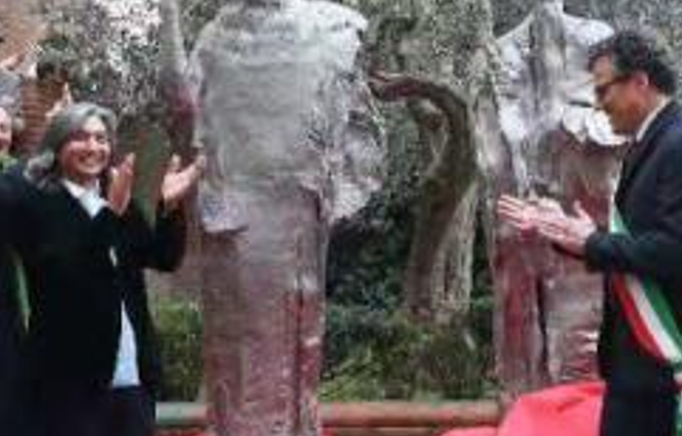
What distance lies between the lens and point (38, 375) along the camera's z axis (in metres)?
4.11

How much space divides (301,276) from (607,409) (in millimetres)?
2110

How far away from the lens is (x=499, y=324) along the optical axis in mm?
5811

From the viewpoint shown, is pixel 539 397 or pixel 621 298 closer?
pixel 621 298

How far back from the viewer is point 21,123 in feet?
22.0

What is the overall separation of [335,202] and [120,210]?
1.53m

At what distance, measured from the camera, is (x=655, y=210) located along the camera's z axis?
3.42 metres

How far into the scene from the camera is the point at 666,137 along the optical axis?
136 inches

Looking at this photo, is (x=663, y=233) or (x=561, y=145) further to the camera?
(x=561, y=145)

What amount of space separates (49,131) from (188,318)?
4021mm

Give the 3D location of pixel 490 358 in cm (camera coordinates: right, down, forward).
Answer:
(89, 83, 766)

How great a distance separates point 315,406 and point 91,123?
188 centimetres

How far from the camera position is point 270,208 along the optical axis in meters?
5.42

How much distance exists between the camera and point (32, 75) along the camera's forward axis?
26.7ft

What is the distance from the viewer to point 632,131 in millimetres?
3649

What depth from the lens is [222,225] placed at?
5427 millimetres

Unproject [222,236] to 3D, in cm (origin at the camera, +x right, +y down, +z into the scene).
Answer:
(-49, 8, 544)

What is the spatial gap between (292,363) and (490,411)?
1151 millimetres

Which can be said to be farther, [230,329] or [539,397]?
[230,329]

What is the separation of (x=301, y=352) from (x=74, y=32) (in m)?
5.41

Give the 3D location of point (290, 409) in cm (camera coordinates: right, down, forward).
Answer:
(-21, 79, 540)

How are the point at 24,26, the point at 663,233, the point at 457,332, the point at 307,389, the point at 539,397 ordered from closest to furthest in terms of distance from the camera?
the point at 663,233 → the point at 539,397 → the point at 307,389 → the point at 457,332 → the point at 24,26

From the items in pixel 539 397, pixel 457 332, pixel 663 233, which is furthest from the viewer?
pixel 457 332
